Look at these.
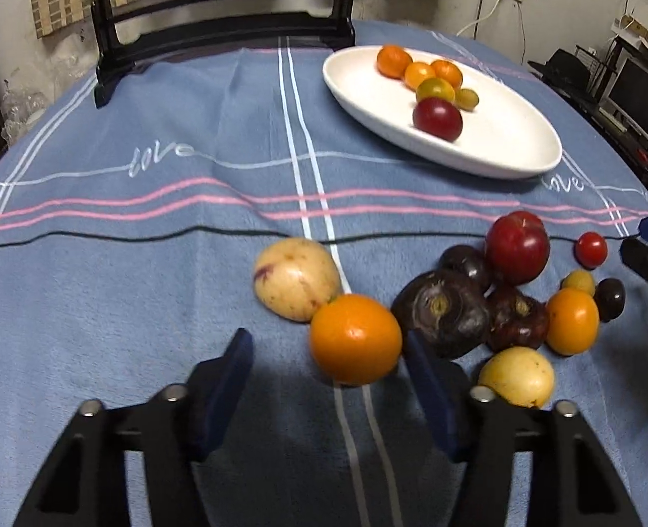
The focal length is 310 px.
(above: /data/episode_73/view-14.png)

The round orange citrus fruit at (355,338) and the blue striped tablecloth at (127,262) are 13.7 cm apart.
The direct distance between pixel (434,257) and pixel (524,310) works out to 6.2 cm.
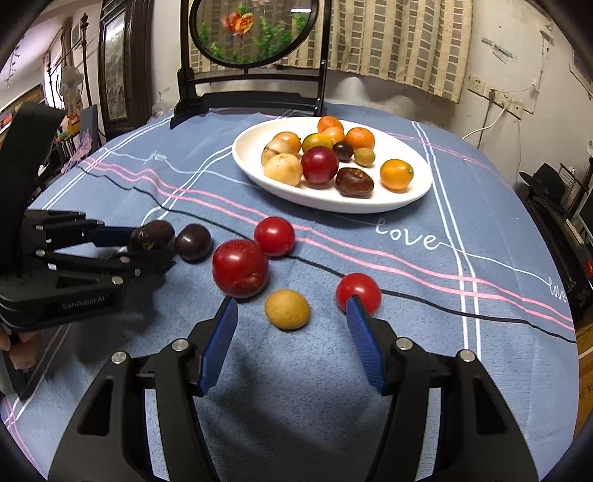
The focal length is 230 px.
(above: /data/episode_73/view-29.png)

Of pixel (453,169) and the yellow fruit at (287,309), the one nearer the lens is the yellow fruit at (287,309).
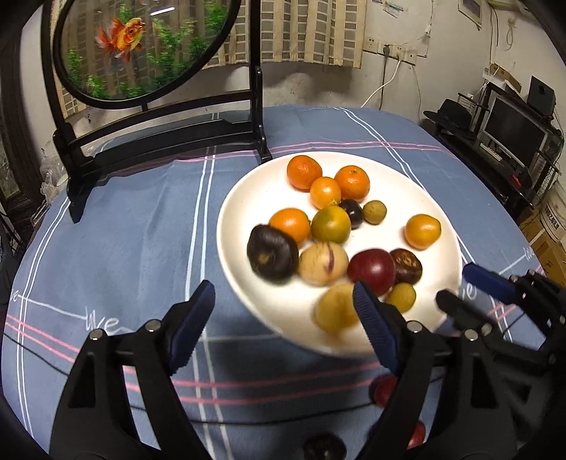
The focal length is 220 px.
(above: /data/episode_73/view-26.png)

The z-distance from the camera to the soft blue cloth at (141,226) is 22.4 cm.
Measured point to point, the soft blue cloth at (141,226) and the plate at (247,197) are 13.7 cm apart.
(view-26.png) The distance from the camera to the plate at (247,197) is 23.3 cm.
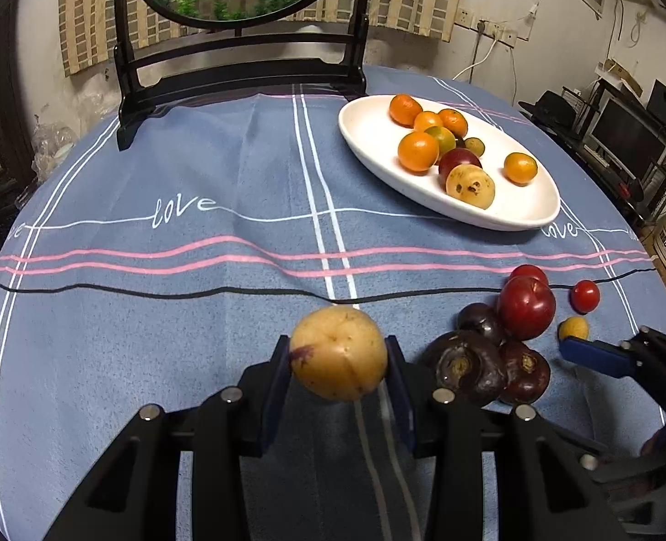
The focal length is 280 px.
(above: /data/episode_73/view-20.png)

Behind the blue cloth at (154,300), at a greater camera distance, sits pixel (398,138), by 13.8 cm.
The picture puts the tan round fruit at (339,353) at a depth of 9.8 cm.
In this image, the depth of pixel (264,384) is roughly 8.6 cm.
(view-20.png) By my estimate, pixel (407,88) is 40.9 cm from the camera.
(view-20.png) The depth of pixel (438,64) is 84.6 cm.
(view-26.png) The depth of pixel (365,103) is 90.1 cm.
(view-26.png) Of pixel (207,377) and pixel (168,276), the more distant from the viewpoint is pixel (168,276).
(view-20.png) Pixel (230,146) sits 25.5 cm from the camera.
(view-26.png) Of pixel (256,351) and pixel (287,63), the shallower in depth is pixel (256,351).
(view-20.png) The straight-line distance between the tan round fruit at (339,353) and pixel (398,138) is 27.2 cm.
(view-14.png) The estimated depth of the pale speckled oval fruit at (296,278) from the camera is 13.1 cm.
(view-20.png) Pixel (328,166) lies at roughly 24.4 cm from the camera.
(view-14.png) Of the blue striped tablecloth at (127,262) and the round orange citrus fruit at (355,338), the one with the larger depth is the blue striped tablecloth.
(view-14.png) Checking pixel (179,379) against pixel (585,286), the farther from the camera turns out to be pixel (585,286).
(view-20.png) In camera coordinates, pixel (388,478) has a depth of 10.7 cm.
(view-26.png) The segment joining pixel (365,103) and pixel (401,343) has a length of 111.7 cm.
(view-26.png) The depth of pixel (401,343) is 6.4 cm.
